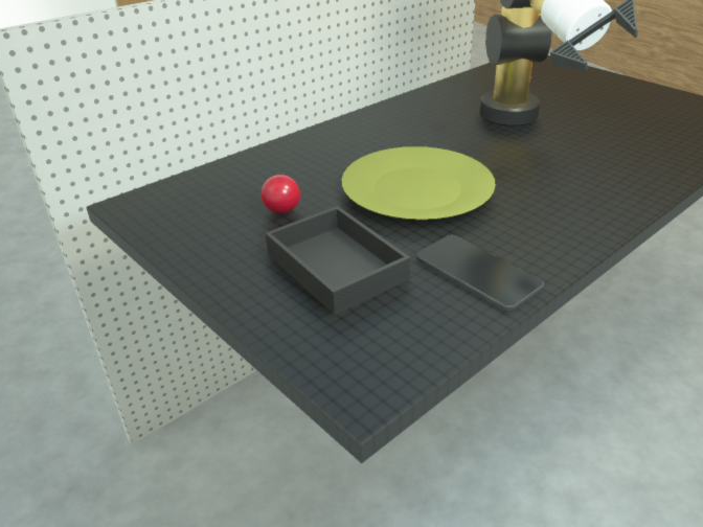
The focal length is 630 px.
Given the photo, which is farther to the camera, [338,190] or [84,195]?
[84,195]

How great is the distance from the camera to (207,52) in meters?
1.207

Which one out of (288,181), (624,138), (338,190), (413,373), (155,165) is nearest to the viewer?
(413,373)

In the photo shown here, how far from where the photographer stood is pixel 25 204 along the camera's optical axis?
244.9 cm

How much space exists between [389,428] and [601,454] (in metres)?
1.005

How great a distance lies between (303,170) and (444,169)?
23.3 cm

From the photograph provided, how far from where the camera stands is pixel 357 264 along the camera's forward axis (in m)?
0.831

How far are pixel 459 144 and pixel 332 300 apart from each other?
511 mm

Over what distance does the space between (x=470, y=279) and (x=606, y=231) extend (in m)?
0.242

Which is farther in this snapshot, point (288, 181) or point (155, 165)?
point (155, 165)

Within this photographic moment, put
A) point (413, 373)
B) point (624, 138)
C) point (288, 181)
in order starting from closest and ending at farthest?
point (413, 373), point (288, 181), point (624, 138)

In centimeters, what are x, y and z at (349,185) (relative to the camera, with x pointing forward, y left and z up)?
(98.1, 0.2, 12.1)

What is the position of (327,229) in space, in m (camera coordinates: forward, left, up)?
(0.896, 0.033, 0.048)

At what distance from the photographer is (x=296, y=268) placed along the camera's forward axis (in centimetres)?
79.6

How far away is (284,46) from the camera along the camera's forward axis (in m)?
1.314

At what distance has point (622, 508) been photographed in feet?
4.307

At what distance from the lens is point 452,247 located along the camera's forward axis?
848 millimetres

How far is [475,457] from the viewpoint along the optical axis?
1.433m

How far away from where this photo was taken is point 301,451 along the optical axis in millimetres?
1467

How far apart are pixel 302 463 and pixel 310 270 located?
0.805 metres

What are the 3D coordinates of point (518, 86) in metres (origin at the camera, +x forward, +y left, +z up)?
(1.167, -0.310, 0.330)

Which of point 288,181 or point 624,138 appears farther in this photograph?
point 624,138

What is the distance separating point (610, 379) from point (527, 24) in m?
0.954
